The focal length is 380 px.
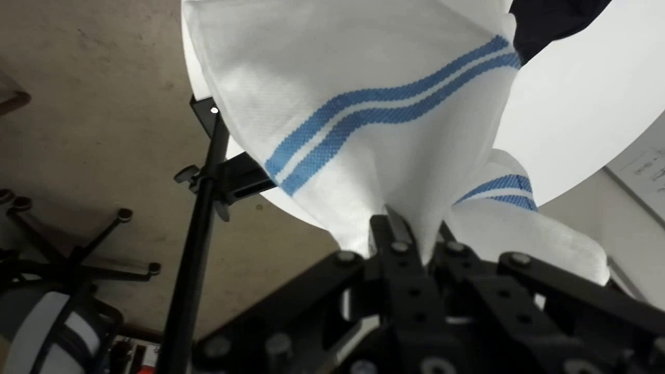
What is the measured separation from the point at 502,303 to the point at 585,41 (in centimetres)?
72.6

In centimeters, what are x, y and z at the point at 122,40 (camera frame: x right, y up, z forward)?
(-72.1, 50.8, 131.6)

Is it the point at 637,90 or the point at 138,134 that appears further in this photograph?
the point at 138,134

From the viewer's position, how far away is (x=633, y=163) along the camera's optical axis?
1.18 m

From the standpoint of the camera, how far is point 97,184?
67.25 inches

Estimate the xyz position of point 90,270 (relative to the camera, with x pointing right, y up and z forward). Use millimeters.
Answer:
(-1172, -405, 1852)

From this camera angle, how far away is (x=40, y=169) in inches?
64.15

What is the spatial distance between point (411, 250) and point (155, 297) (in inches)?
99.19

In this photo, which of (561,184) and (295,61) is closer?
(295,61)

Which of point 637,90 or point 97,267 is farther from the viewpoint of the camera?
point 97,267

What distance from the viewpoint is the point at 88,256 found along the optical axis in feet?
6.63

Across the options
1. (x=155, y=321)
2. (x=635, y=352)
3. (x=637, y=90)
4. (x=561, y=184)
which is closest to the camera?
(x=635, y=352)

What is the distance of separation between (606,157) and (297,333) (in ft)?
3.13

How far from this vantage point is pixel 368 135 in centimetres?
17.4

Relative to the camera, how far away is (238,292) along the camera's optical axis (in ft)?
7.66

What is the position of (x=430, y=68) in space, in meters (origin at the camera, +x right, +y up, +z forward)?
(0.046, 0.055, 0.178)

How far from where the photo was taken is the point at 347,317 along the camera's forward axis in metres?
0.12

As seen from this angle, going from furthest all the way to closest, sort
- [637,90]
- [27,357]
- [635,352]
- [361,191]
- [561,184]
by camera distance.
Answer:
[27,357]
[561,184]
[637,90]
[361,191]
[635,352]

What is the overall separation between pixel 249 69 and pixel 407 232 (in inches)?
4.55

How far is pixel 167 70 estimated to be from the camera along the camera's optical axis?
55.25 inches

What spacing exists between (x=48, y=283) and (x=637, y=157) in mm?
2175

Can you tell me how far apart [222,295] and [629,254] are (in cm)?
202.4

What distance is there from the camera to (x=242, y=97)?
19.3 cm
